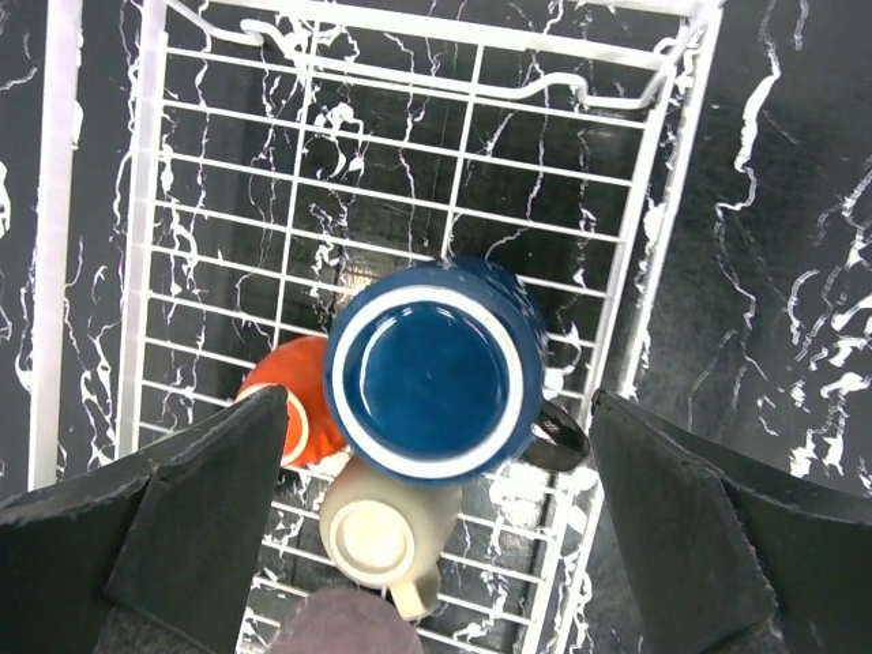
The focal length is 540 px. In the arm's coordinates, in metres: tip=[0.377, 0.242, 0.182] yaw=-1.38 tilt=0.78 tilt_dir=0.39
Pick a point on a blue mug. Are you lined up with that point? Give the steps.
Blue mug: pixel (438, 354)
Going straight down, the gripper lands at: (460, 373)
Gap right in the image ~ -0.009 m
Gap up in the image ~ 0.007 m
Image right, in the arm's axes = (cos(yaw), sin(yaw)) = (cos(-1.38), sin(-1.38)) = (0.190, -0.982)
Image up, in the arm's axes = (-sin(yaw), cos(yaw)) = (0.982, 0.190)
Move = gap right * image right + gap up * image up = -0.009 * (0.190, -0.982) + 0.007 * (0.982, 0.190) = (0.005, 0.010) m
Goal = tip + move = (0.377, 0.242) + (0.005, 0.010) = (0.382, 0.252) m
Distance to move = sqrt(0.005**2 + 0.010**2) = 0.011 m
Lined up (within 0.02 m)? 0.011 < 0.02, so yes
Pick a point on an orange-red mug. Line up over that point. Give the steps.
Orange-red mug: pixel (292, 367)
Going straight down, the gripper lands at: (460, 373)
Gap right in the image ~ -0.088 m
Gap up in the image ~ -0.006 m
Image right, in the arm's axes = (cos(yaw), sin(yaw)) = (cos(-1.38), sin(-1.38)) = (0.190, -0.982)
Image up, in the arm's axes = (-sin(yaw), cos(yaw)) = (0.982, 0.190)
Move = gap right * image right + gap up * image up = -0.088 * (0.190, -0.982) + (-0.006) * (0.982, 0.190) = (-0.023, 0.085) m
Goal = tip + move = (0.377, 0.242) + (-0.023, 0.085) = (0.354, 0.327) m
Distance to move = sqrt((-0.023)**2 + 0.085**2) = 0.088 m
Already lined up (within 0.02 m)? 0.088 >= 0.02, so no
